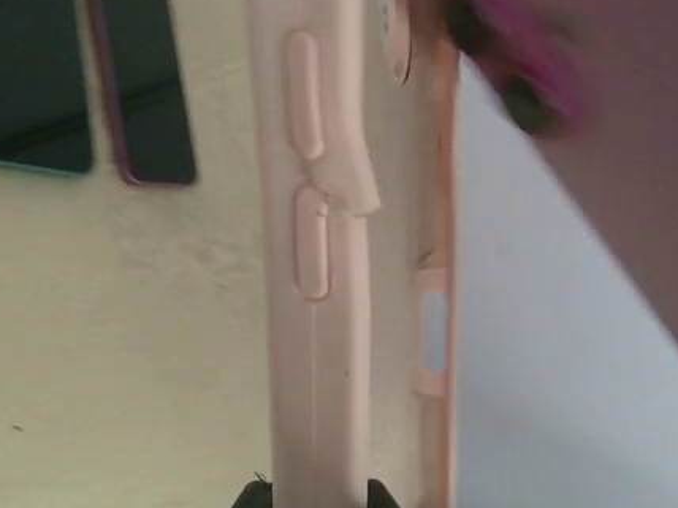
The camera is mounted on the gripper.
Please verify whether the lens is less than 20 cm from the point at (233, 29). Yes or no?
No.
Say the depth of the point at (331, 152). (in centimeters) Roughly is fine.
It's about 6 cm away.
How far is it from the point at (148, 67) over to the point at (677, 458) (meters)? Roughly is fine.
~0.64 m
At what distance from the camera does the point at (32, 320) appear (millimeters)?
Its depth is about 281 mm.
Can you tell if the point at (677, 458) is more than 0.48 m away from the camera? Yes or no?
Yes.
